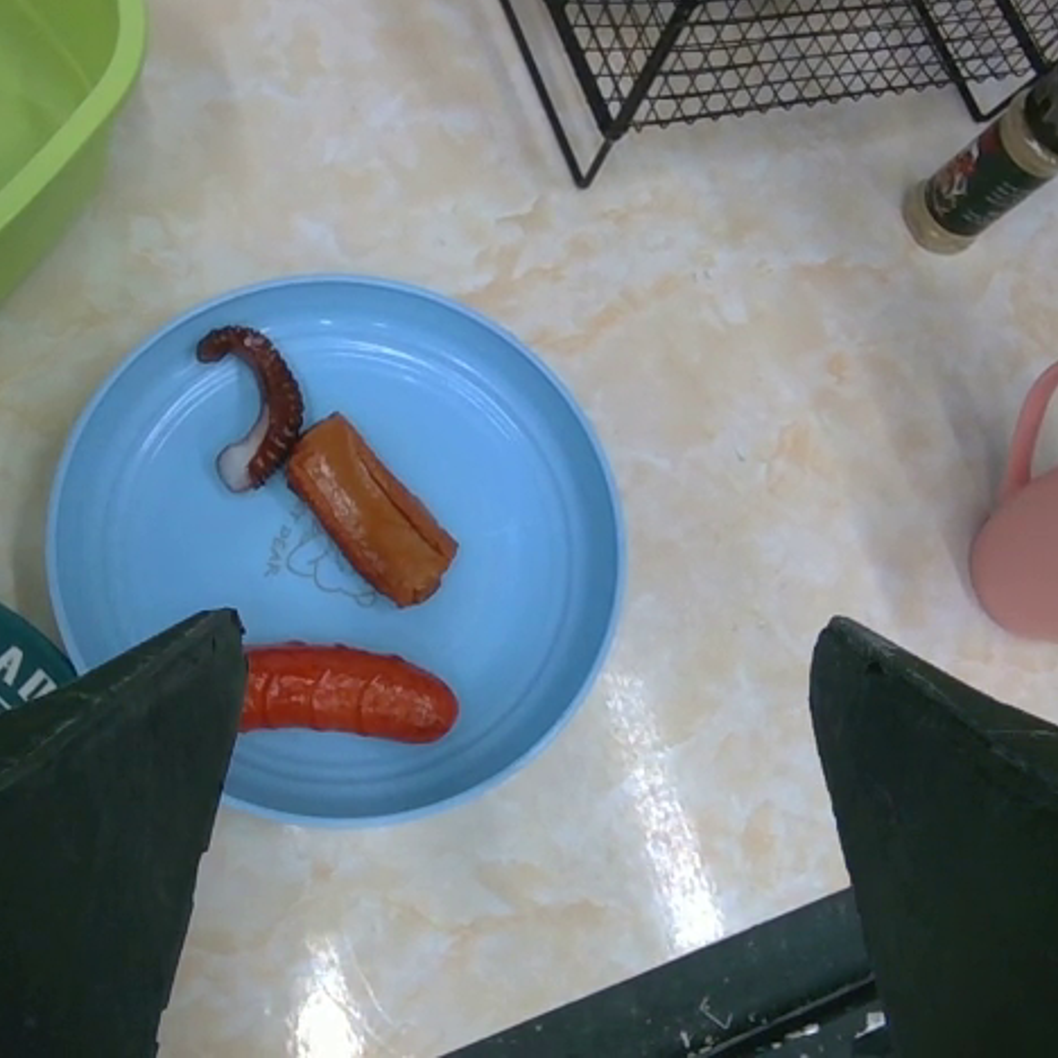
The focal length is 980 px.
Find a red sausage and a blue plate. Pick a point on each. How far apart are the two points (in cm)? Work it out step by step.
Red sausage: at (324, 686), depth ≈ 32.0 cm
Blue plate: at (172, 548), depth ≈ 34.3 cm
Gap in the image plane ≈ 7.3 cm
Depth gap = 34.3 - 32.0 = 2.3 cm
Total distance = sqrt(gap in the image plane^2 + depth gap^2) = sqrt(7.3^2 + 2.3^2) = 7.7 cm
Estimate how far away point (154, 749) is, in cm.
11.4
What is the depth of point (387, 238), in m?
0.408
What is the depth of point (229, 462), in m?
0.344
